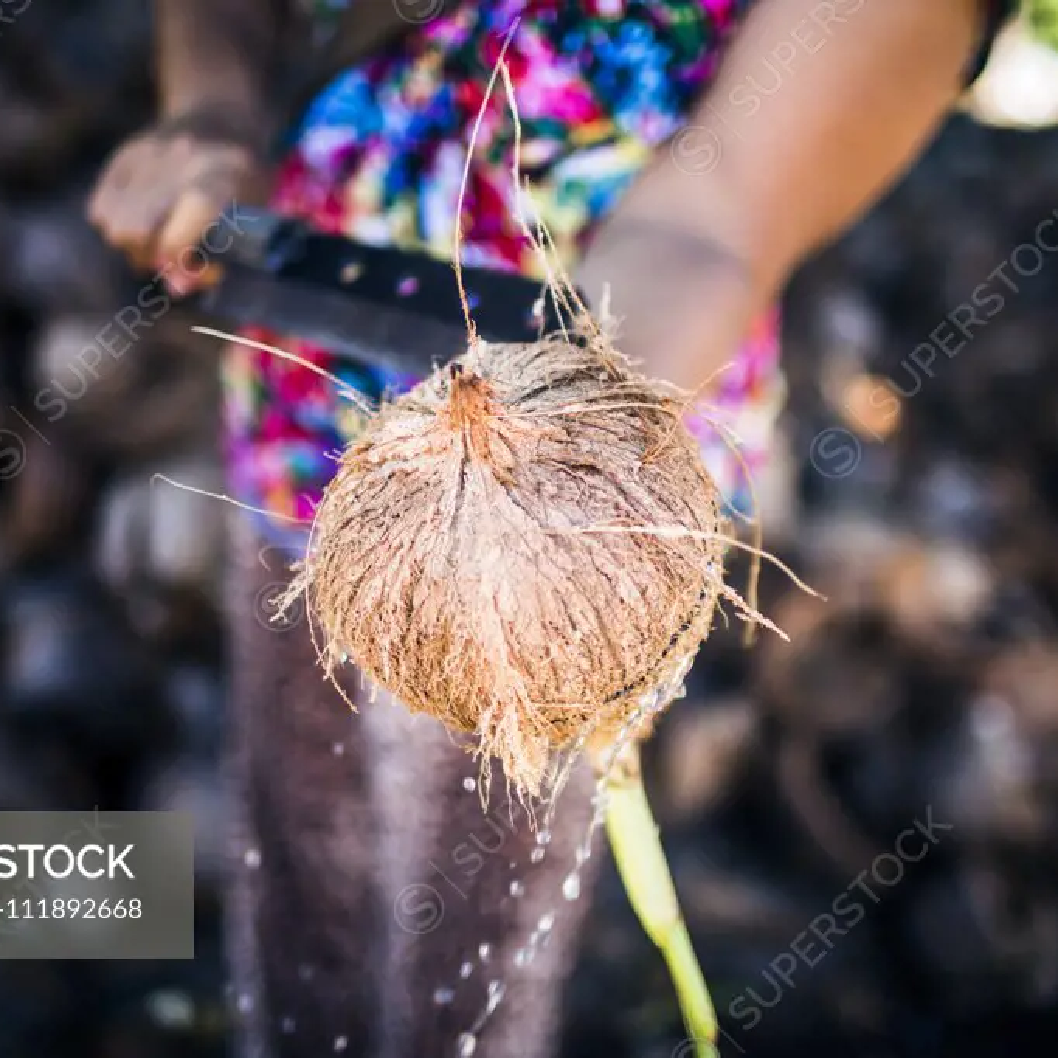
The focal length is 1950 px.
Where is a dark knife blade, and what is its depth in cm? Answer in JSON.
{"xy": [365, 295], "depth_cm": 67.6}
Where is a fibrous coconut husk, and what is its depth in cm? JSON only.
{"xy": [522, 549], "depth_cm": 56.7}
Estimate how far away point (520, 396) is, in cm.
57.9
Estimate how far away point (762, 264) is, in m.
0.67
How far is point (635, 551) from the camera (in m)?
0.58
